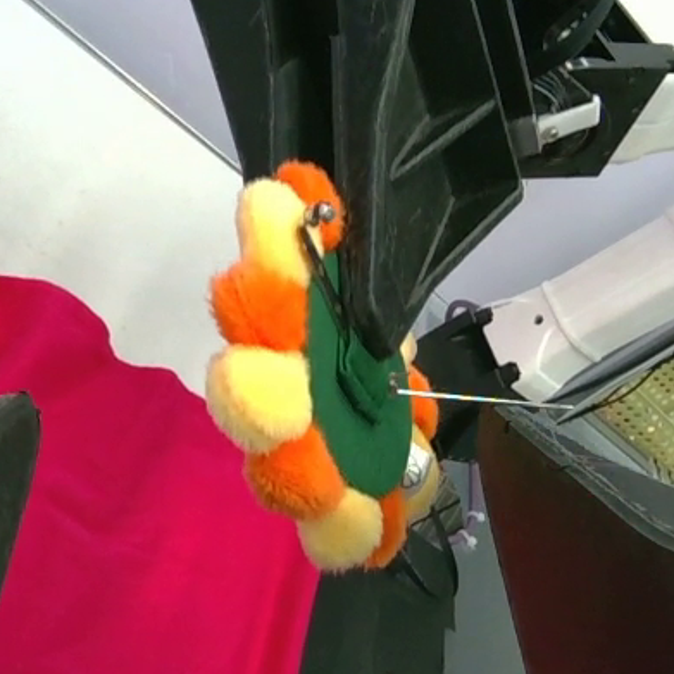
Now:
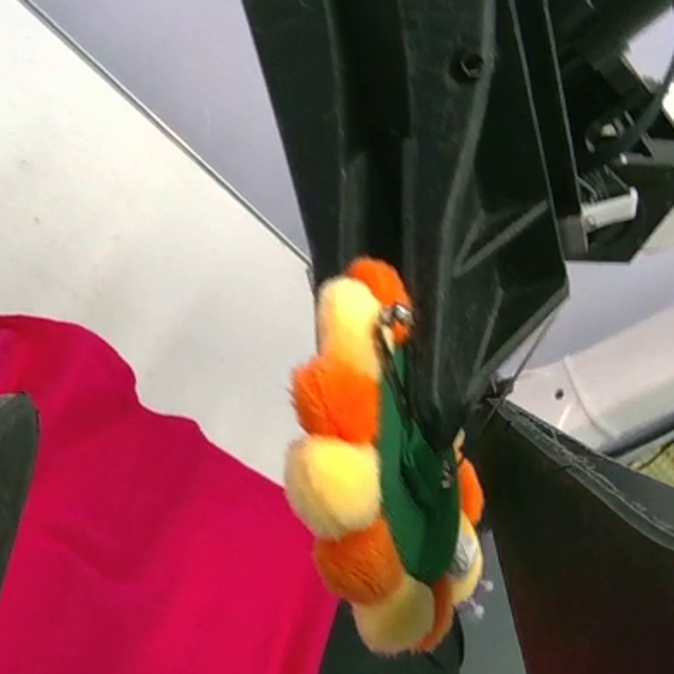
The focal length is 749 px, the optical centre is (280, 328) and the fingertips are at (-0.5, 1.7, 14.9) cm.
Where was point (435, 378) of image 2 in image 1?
[371, 282]
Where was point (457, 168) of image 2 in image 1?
[388, 61]
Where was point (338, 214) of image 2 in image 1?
[268, 122]
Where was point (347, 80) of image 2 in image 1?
out of view
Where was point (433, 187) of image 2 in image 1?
[364, 84]
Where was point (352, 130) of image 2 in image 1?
[281, 34]
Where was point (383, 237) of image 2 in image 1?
[316, 142]
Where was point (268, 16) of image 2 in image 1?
out of view
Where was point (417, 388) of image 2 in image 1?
[353, 294]
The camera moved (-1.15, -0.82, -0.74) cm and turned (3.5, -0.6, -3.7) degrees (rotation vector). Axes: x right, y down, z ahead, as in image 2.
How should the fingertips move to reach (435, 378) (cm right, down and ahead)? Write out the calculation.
In image 1: (371, 282)
Lens distortion: small
Without the rotation = (371, 282) rotated by (-3.5, 0.6, 3.7) degrees = (380, 334)
Parallax in x = 380 - 435 = -55 px
Pixels from centre = 380 - 280 = 100 px
Depth = (focal length * move right - pixels from centre * move ahead) / parallax = (749 * (-1.15) - 100 * (-0.74)) / (-55) = (-861.35 - (-74)) / (-55) = -787.35 / (-55) = 14.3 cm
Right of the camera = (x - centre x) * depth / focal length = (435 - 280) * 14.3 / 749 = 3.0 cm
Down from the camera = (y - centre y) * depth / focal length = (378 - 328) * 14.3 / 749 = 1.0 cm
From the fingertips = (right, down, depth) - fingertips = (3.0, 1.0, 14.3) - (-0.5, 1.7, 14.9) = (3.5, -0.7, -0.6) cm
Would the fingertips close on that exact spot? maybe
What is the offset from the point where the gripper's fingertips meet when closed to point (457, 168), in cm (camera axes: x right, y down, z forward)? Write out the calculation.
In image 1: (388, 61)
Lens distortion: small
Without the rotation = (388, 61) rotated by (-3.5, 0.6, 3.7) degrees = (409, 119)
Parallax in y = 119 - 168 = -49 px
Pixels from centre = 119 - 328 = -209 px
Depth = (focal length * move down - pixels from centre * move ahead) / parallax = (749 * (-0.82) - (-209) * (-0.74)) / (-49) = (-614.18 - 154.66) / (-49) = -768.84 / (-49) = 15.7 cm
Right of the camera = (x - centre x) * depth / focal length = (457 - 280) * 15.7 / 749 = 3.7 cm
Down from the camera = (y - centre y) * depth / focal length = (168 - 328) * 15.7 / 749 = -3.4 cm
From the fingertips = (right, down, depth) - fingertips = (3.7, -3.4, 15.7) - (-0.5, 1.7, 14.9) = (4.2, -5.1, 0.8) cm
Would the fingertips close on that exact spot? no
